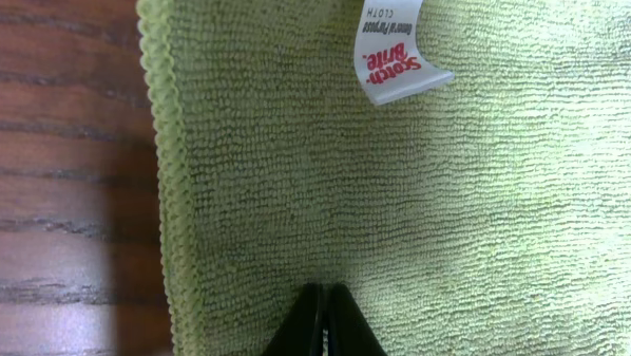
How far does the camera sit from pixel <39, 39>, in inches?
2.8 inches.

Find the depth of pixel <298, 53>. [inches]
Roughly 3.4 inches from the viewpoint.

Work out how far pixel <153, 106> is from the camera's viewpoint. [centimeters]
Maybe 7.9 centimeters.

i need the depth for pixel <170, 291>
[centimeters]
Its depth is about 8.4 centimeters.

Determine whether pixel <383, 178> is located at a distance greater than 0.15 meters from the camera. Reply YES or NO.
NO

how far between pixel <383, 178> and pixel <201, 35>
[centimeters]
Roughly 5.8 centimeters.

